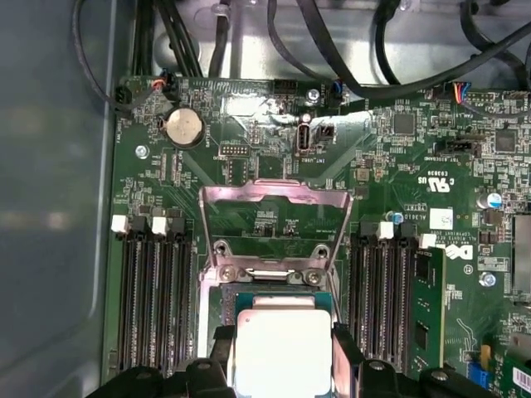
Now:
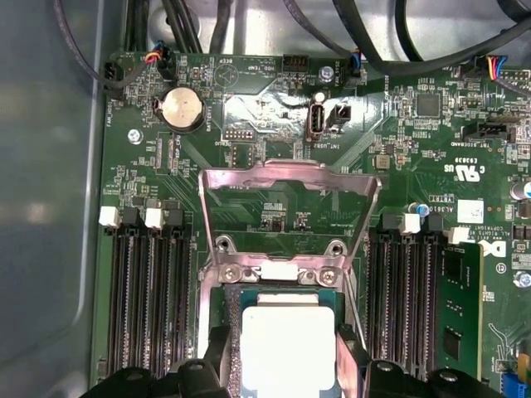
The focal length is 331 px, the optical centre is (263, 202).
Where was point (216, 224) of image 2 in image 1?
[214, 230]
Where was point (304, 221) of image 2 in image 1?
[293, 228]
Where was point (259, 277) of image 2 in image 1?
[252, 277]
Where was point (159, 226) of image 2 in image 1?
[164, 233]
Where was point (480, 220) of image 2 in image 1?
[450, 227]
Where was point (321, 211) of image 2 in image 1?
[308, 218]
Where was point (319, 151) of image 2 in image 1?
[307, 165]
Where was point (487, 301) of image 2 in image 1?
[456, 299]
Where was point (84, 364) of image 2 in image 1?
[96, 354]
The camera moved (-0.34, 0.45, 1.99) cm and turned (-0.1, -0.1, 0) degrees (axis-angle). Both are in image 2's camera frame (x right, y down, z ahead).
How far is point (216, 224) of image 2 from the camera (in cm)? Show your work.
Match in image 1: (214, 230)
Lens distortion: small
With the camera's turn undone = (214, 230) rotated by (0.1, 0.1, 0) degrees = (215, 229)
Shift in y = 229 - 224 = 5 px, too small to triangulate
Depth: about 16.3 cm
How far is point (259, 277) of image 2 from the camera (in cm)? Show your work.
Match in image 1: (252, 277)
Lens distortion: small
With the camera's turn undone = (252, 277) rotated by (0.1, 0.1, 0) degrees = (253, 276)
Shift in x = 253 - 259 = -6 px, too small to triangulate
Depth: about 15.9 cm
